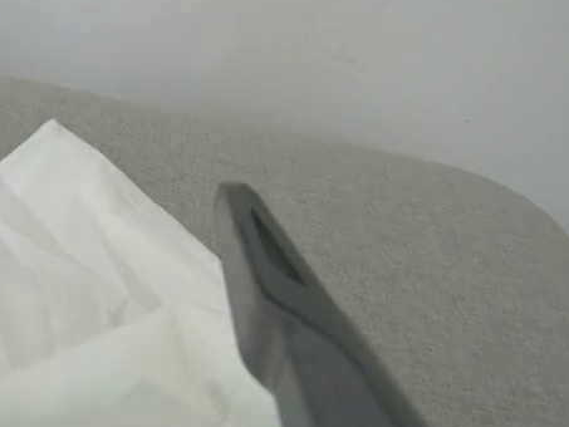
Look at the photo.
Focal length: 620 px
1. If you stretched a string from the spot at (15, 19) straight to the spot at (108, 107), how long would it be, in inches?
6.1
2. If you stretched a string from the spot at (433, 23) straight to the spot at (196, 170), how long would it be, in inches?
9.8
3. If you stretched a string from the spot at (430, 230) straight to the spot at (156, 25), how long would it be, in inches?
9.8
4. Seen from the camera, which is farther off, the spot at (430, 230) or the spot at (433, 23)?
spot at (433, 23)
